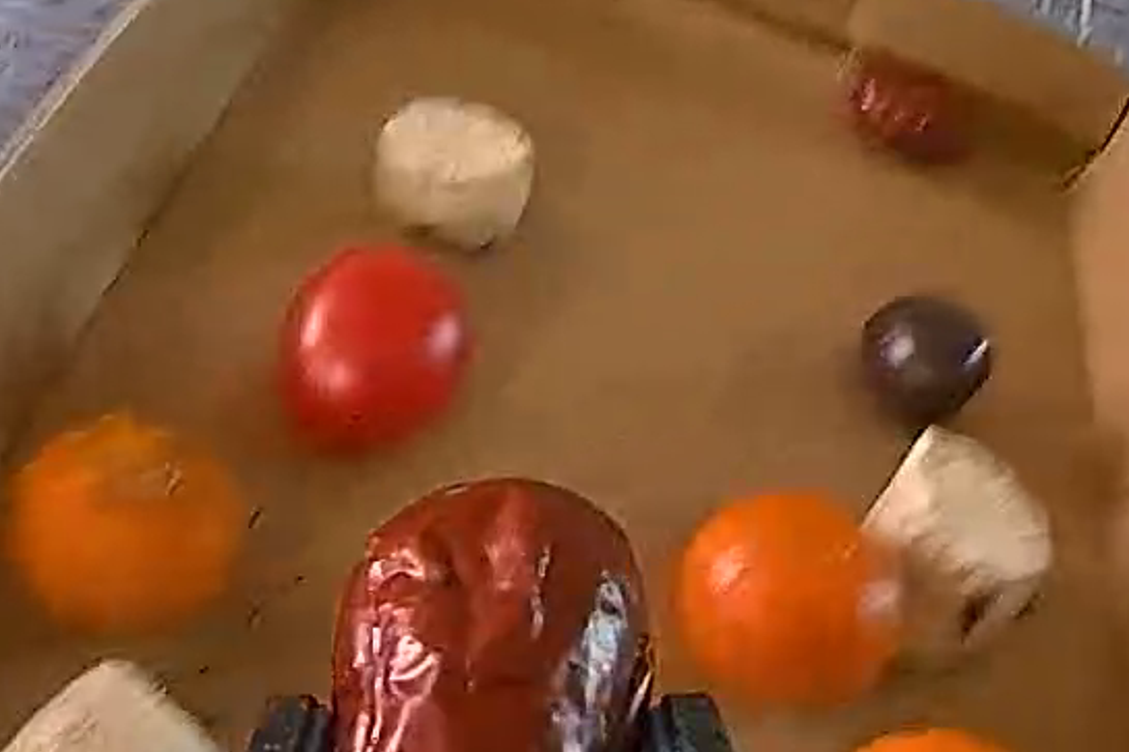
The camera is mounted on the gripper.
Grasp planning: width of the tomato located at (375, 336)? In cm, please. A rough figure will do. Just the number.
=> 3
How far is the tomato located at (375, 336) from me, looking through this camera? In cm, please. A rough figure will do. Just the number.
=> 19
